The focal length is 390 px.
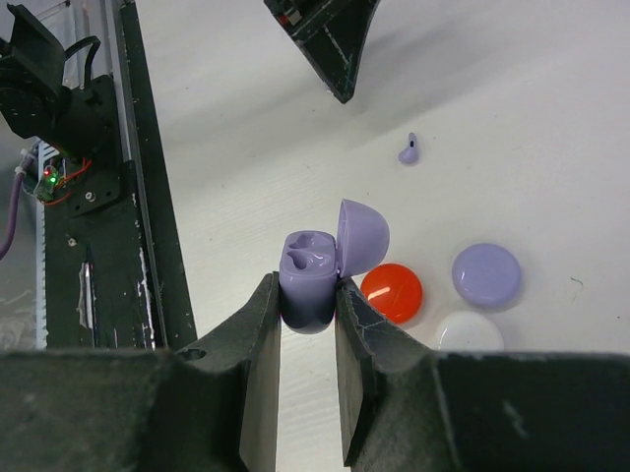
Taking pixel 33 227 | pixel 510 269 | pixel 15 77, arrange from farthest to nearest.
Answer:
1. pixel 33 227
2. pixel 15 77
3. pixel 510 269

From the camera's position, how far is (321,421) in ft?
0.963

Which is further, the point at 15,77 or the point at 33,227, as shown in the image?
the point at 33,227

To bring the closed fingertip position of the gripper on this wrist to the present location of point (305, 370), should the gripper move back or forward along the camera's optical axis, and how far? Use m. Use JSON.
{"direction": "forward", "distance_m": 0.161}

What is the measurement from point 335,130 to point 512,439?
37.8cm

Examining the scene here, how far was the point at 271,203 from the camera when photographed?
0.375 meters

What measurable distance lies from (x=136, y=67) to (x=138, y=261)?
28.3 centimetres

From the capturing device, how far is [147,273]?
1.246 ft

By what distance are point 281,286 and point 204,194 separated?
0.976 feet

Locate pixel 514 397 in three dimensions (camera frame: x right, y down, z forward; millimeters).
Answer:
(17, 13, 32)

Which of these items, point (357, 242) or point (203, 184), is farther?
point (203, 184)

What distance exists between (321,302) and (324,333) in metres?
0.198

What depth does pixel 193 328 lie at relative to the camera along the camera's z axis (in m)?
0.349

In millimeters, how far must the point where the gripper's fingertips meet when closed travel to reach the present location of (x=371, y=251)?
32

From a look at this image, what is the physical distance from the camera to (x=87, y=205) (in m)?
0.418

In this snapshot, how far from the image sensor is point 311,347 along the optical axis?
315 millimetres

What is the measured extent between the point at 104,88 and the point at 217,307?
0.337 metres

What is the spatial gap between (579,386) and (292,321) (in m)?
0.104

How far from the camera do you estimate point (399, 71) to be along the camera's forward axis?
393mm

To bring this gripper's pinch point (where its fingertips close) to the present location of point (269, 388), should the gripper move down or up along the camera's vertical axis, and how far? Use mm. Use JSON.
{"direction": "down", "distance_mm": 22}

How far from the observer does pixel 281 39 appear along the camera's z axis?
1.484 ft

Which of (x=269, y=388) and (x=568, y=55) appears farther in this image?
(x=568, y=55)

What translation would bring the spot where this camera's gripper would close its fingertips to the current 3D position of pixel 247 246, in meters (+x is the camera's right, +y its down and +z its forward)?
(-0.062, -0.008, 0.215)

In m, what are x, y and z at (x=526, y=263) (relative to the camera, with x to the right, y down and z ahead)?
(0.165, 0.020, 0.298)

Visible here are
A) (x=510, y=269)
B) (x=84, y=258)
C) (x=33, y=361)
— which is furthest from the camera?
(x=84, y=258)

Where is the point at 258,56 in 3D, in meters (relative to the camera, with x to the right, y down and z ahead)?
(-0.067, -0.214, 0.451)

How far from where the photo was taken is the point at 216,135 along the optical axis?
42.5 cm
